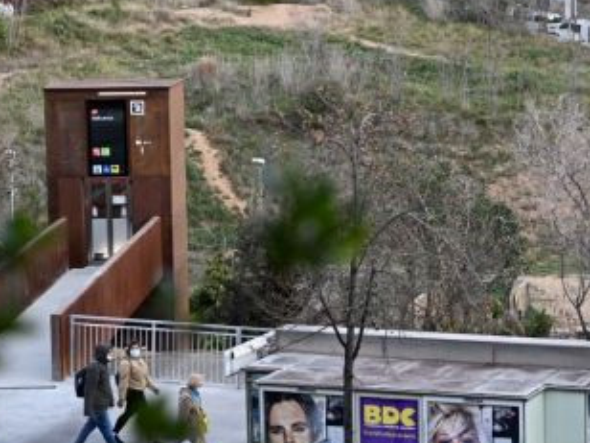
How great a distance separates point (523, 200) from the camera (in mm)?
35405

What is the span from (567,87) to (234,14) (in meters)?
9.65

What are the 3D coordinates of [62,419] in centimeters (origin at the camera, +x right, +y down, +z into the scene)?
(-180, 153, 1684)

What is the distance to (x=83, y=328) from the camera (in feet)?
62.5

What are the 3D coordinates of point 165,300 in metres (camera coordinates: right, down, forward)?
(-1.23, 0.75, 20.60)

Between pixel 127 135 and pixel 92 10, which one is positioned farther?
pixel 92 10

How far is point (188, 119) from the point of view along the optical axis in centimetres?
4057

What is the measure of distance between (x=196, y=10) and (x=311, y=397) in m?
37.5

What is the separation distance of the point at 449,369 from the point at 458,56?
113 ft

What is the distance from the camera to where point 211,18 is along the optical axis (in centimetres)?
4971

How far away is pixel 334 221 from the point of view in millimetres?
6209

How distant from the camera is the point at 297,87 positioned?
137ft

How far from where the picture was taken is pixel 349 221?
821 cm

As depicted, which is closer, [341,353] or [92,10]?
[341,353]

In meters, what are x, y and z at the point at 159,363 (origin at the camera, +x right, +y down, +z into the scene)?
(-1.17, 1.24, 18.79)

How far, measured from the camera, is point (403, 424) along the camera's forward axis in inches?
518

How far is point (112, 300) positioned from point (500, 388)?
7.44 meters

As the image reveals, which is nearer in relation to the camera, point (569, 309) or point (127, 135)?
point (127, 135)

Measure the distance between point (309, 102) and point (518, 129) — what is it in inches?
288

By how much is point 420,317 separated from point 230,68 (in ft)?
77.5

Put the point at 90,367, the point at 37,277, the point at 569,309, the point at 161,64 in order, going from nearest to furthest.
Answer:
the point at 90,367 → the point at 37,277 → the point at 569,309 → the point at 161,64

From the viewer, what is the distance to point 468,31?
51.2 meters

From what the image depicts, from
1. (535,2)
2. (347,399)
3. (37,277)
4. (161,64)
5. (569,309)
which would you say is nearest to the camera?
(347,399)
